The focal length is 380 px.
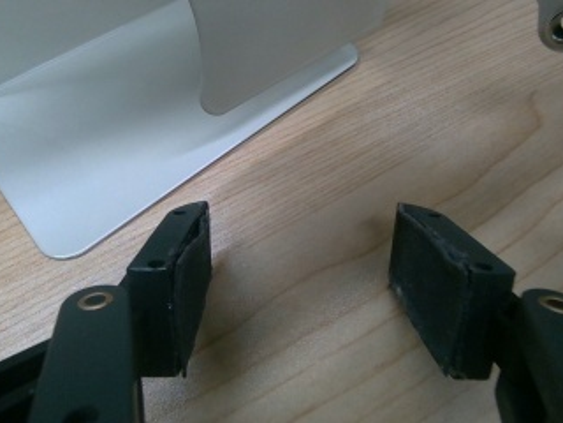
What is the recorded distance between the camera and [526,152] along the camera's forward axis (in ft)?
0.443

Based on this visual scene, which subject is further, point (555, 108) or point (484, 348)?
point (555, 108)

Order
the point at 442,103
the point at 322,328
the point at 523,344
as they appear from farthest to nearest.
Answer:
the point at 442,103
the point at 322,328
the point at 523,344

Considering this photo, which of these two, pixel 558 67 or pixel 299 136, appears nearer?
pixel 299 136

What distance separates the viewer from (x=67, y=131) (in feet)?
0.433

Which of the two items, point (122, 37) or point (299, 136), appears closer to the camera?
point (299, 136)

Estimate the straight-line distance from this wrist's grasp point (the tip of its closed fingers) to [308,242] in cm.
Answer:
0.3

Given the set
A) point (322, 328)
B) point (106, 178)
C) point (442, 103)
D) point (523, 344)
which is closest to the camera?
point (523, 344)

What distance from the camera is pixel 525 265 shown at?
0.113 m

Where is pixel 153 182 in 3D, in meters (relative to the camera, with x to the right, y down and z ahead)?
(-0.041, -0.009, 0.122)

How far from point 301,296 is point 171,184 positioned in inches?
2.16

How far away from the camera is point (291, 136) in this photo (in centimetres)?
13.5

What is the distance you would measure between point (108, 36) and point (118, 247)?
0.102 meters

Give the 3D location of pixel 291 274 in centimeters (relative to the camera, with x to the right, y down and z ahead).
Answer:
(0.3, 1.8, 10.9)

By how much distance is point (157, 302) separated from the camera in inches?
2.62

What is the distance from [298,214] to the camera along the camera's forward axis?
11.9 centimetres

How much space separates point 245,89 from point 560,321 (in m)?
0.100

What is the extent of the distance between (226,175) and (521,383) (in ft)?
0.306

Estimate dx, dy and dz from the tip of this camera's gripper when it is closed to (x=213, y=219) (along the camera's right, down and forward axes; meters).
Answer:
(-0.026, -0.005, 0.003)

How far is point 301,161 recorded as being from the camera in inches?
5.09

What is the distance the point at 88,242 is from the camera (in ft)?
0.363

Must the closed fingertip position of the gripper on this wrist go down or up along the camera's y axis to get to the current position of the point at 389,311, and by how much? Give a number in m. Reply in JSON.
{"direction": "down", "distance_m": 0.019}

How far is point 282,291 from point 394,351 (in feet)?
0.108

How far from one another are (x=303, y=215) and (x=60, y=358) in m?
0.079

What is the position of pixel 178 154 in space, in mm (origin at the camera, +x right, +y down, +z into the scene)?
(-35, -19, 129)

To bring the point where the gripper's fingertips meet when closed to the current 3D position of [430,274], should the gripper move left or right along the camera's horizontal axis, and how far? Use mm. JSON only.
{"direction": "right", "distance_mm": 25}

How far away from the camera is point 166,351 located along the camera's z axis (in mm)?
68
